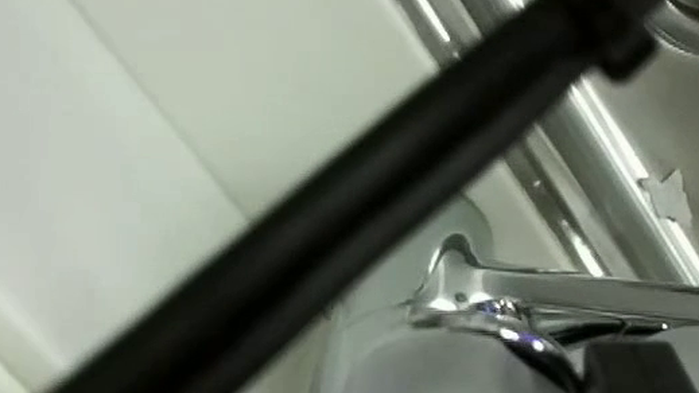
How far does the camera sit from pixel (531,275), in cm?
About 32.0 centimeters.
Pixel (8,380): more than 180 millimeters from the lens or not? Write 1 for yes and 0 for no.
1
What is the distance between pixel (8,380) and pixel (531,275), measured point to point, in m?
My estimate is 0.161 meters.
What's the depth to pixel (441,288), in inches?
Pixel (441,288) sits about 13.2 inches away.
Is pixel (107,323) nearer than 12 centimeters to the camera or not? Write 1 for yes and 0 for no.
0
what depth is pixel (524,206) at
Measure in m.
Depth: 0.388 meters.
